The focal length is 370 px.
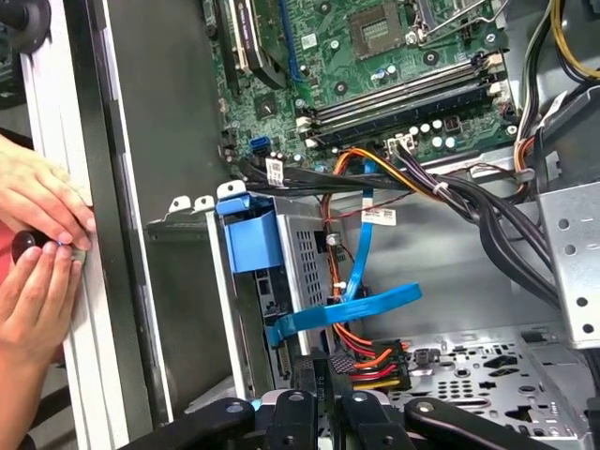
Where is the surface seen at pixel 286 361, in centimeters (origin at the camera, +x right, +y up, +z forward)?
(-0.6, -6.9, 19.5)

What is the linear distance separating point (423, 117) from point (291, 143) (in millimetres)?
115

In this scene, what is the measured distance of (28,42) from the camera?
1.586ft

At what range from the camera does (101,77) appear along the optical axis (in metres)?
0.21

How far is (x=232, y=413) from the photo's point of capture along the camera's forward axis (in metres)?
0.10

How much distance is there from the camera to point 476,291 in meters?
0.30

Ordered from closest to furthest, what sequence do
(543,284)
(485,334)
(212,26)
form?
(543,284), (485,334), (212,26)

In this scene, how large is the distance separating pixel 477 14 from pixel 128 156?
0.888ft

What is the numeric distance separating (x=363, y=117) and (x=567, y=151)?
6.11 inches

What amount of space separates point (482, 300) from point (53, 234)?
44.5cm

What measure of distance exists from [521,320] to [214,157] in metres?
0.29

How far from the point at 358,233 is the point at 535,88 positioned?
173 mm

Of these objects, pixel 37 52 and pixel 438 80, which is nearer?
pixel 438 80

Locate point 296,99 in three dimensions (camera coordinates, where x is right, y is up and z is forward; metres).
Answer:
(-0.002, 0.118, 0.336)

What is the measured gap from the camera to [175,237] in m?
0.27

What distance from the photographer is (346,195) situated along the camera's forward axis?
0.29m

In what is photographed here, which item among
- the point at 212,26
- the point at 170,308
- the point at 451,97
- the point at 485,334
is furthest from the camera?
the point at 212,26

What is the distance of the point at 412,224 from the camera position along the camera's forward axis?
0.32 metres

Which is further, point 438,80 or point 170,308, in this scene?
point 438,80

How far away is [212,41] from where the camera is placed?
1.212 ft

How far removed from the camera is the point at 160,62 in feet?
0.92

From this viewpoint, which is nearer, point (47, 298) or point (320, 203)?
point (320, 203)

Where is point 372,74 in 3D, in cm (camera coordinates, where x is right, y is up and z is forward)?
(6.2, 13.1, 31.1)
